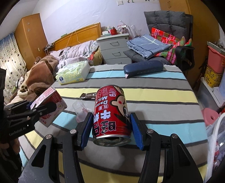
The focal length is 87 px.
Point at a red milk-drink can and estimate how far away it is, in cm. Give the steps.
Pixel: (111, 112)
Edges: (93, 115), (129, 115)
Size in pixels = 129 - 93 = 36 px
Actual size ≈ 4.4 cm
Depth = focal length · actual size / size in pixels = 87 · 4.4 / 36 = 10.6 cm
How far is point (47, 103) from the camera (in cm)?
12.5
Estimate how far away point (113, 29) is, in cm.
84.9
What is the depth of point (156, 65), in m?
0.254
